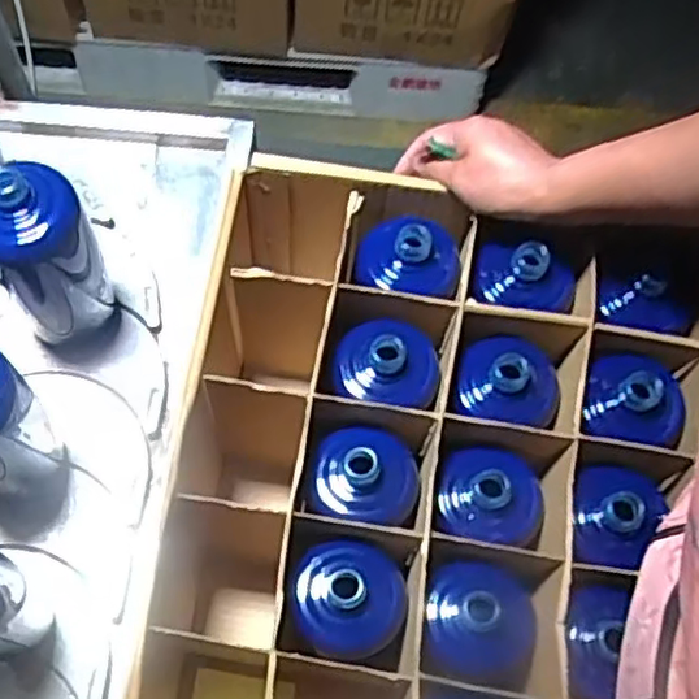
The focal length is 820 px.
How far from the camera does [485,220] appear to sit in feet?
2.115

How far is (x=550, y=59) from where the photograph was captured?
1.788m

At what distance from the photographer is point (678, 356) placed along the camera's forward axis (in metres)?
0.631

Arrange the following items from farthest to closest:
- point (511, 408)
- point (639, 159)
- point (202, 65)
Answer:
point (202, 65) → point (511, 408) → point (639, 159)

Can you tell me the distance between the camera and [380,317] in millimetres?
630

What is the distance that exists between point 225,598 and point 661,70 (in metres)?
1.808

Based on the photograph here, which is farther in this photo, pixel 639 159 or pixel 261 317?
pixel 261 317

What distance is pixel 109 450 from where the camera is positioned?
2.156 ft

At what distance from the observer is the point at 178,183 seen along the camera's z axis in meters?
0.786

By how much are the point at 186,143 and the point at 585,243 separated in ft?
1.222

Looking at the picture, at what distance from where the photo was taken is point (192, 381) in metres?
0.567

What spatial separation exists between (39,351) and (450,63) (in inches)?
43.30

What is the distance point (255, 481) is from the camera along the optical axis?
2.389ft

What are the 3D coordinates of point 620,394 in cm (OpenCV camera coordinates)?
(18.9, 3.6, 61.8)

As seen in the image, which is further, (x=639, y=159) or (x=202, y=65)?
(x=202, y=65)

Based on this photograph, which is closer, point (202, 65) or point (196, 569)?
point (196, 569)

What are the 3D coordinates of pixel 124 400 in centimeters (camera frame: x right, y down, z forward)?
(-19.3, 4.4, 67.6)

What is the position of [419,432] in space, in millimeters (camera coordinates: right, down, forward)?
(48, 62, 602)

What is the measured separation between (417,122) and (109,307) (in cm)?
114.1

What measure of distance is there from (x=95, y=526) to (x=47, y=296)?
194 millimetres

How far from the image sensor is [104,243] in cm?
73.6

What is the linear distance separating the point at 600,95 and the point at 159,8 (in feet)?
3.182

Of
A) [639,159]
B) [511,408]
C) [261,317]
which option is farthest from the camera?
[261,317]
